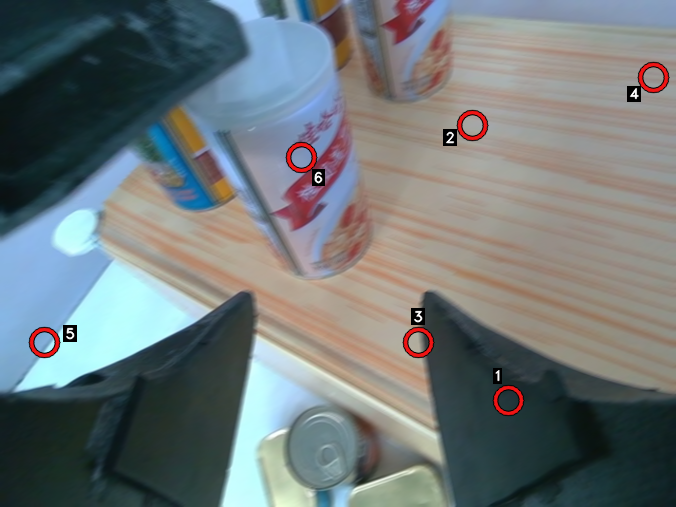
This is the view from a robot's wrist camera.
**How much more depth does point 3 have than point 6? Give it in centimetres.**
4cm

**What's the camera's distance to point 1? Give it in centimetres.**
7cm

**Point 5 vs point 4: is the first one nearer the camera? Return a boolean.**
False

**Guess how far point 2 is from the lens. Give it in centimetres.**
28cm

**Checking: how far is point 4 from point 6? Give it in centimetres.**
25cm

